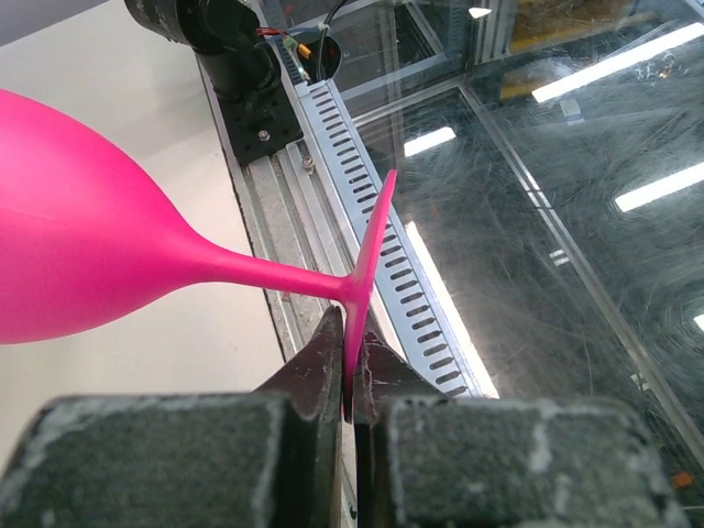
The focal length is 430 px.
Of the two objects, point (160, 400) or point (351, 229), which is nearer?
point (160, 400)

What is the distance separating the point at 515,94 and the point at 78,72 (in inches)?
20.06

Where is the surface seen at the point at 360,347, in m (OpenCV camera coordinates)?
(0.001, 0.020, 0.104)

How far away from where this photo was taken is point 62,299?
0.360ft

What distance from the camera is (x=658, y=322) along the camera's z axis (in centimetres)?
30.3

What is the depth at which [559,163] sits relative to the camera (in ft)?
1.187

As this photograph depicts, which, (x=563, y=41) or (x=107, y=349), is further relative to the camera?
(x=563, y=41)

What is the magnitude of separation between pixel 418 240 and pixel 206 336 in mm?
196

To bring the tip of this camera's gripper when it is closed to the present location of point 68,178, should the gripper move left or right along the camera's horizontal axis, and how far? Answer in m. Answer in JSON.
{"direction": "left", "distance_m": 0.070}

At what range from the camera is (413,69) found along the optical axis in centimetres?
42.7

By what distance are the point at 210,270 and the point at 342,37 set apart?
0.417m

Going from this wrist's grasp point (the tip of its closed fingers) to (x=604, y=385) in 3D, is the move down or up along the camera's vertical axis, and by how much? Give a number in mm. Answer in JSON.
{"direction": "down", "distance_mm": 65}

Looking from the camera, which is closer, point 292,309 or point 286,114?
point 292,309

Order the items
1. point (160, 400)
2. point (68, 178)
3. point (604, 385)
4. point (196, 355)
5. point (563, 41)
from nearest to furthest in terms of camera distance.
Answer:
point (160, 400) < point (68, 178) < point (604, 385) < point (196, 355) < point (563, 41)

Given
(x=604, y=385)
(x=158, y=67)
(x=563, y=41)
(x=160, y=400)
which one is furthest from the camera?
(x=158, y=67)

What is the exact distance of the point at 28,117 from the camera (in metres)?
0.108

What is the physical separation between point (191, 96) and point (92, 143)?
1.313ft

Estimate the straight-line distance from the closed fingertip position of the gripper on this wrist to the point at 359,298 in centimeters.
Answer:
4.0

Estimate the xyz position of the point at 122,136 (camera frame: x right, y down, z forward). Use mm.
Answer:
(-255, -140, 465)

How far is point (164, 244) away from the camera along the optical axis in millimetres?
119

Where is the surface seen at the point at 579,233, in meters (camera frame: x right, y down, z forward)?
(0.177, -0.024, 0.336)

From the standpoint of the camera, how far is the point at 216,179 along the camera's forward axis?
0.420 meters

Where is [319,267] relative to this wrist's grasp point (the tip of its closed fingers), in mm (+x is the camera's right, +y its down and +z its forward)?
(-28, -16, 215)

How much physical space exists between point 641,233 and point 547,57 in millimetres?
194

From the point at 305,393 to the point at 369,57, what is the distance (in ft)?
1.435

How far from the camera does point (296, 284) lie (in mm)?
127

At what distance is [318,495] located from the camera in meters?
0.057
